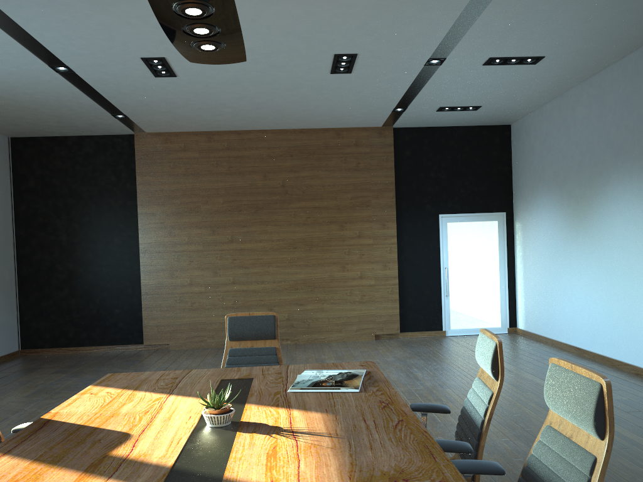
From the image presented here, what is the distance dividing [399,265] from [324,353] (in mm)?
2249

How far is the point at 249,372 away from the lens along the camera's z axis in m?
3.58

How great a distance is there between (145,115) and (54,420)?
654 cm

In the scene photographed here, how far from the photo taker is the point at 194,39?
8.18 feet

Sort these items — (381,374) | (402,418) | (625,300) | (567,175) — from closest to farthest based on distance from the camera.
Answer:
(402,418)
(381,374)
(625,300)
(567,175)

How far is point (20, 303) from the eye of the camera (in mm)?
9486

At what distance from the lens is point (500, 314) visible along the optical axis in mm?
9938

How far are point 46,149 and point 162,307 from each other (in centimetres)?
334

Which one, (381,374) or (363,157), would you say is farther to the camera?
(363,157)

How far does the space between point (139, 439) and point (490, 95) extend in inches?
282

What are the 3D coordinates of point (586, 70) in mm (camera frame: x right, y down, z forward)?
(3320, -2455, 6961)

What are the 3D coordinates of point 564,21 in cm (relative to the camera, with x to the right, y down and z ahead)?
(236, -238, 541)

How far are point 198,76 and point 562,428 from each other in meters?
5.92

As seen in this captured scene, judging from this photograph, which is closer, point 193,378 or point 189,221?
point 193,378

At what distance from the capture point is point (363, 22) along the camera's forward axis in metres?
5.25

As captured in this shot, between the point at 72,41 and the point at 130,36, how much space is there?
60 cm

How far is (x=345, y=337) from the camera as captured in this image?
31.7ft

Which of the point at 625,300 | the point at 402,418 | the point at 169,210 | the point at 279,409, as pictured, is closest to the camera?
the point at 402,418

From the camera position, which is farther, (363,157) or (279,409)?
(363,157)

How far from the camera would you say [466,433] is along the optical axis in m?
2.77

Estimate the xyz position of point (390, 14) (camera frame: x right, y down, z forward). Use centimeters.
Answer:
(64, -231, 509)

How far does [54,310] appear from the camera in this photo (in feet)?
31.2

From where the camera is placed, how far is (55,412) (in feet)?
9.15
